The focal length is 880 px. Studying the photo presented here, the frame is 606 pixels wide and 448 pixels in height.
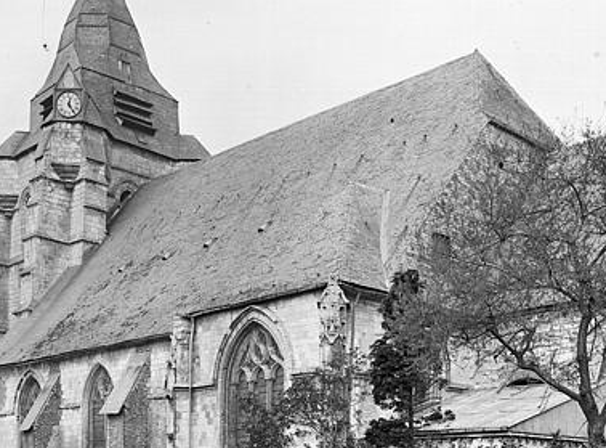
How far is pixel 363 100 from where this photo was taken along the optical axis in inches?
1054

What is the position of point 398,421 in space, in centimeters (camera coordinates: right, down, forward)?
(169, 349, 1548)

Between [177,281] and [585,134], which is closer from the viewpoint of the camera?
[585,134]

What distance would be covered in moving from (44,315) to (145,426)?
31.6 ft

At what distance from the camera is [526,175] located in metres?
13.8

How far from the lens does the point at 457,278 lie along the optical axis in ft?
43.3

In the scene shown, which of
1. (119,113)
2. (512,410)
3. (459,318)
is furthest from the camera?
(119,113)

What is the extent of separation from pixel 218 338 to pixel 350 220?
423 cm

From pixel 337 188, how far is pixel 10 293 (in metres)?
18.7

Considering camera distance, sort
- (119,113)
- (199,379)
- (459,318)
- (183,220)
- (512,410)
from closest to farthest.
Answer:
(459,318) < (512,410) < (199,379) < (183,220) < (119,113)

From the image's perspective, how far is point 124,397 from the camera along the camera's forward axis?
22.8 m

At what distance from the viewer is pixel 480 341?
45.9 feet

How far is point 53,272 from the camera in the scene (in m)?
33.3

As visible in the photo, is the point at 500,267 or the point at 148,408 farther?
the point at 148,408

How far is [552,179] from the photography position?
13.7 m

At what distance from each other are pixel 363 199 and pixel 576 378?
784cm

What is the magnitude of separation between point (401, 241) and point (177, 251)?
359 inches

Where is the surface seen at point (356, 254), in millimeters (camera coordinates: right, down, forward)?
(1204, 682, 19672)

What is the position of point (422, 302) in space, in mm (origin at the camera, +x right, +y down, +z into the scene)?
(1933, 1271, 14178)

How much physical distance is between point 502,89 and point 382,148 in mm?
3656

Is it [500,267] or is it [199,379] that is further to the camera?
[199,379]

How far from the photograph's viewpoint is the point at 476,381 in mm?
19178

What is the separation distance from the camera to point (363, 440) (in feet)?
51.6
